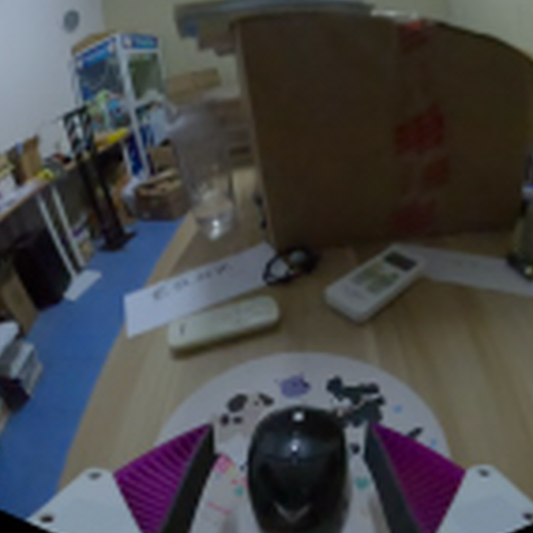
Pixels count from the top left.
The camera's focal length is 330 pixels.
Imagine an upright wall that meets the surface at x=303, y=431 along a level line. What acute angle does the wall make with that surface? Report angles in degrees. 81°
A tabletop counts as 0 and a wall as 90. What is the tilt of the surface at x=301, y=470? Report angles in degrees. 22°
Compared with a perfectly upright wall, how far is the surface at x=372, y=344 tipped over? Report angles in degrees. 90°
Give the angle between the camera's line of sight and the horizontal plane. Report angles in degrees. 32°
